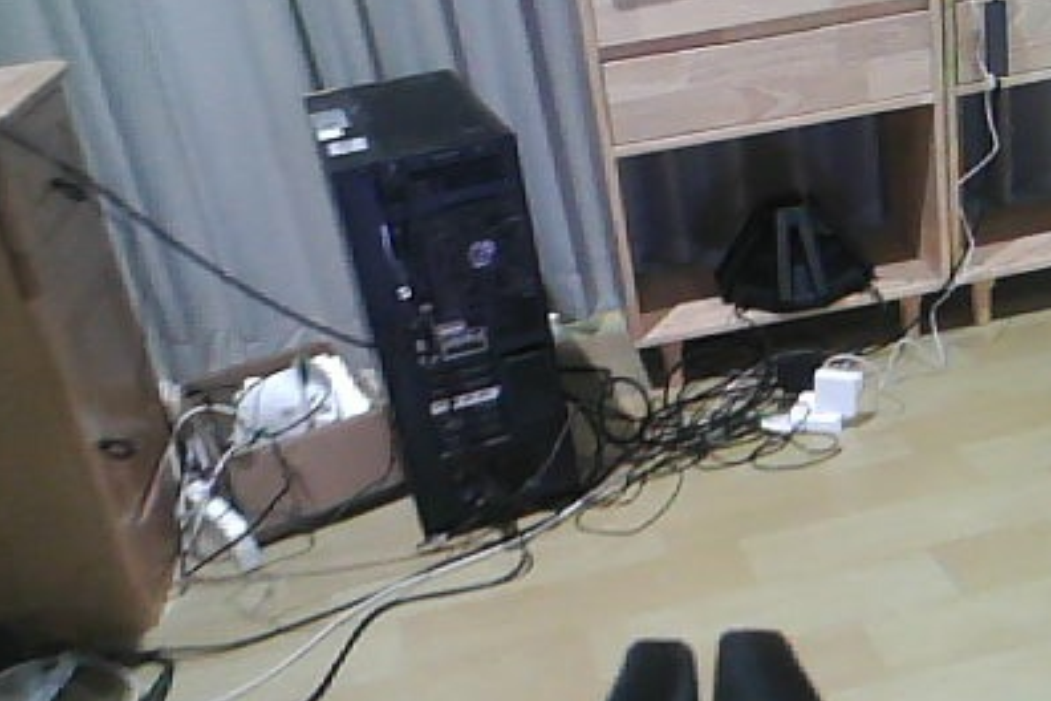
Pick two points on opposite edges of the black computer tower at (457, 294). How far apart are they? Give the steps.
Actual span ≈ 23.8 cm
Endpoints: (371, 318), (537, 273)
Apparent span = sqrt((537 - 371)^2 + (318 - 273)^2) = 172 px
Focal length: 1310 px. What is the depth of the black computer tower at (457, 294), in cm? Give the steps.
Distance from the camera = focal length * actual span / apparent span = 1310 * 23.8 / 172 = 181.3 cm
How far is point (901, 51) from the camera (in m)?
2.15
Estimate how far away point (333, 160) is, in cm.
177.5
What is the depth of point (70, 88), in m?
2.31
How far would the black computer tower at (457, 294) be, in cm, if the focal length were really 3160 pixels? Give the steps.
Distance from the camera = focal length * actual span / apparent span = 3160 * 23.8 / 172 = 437.3 cm
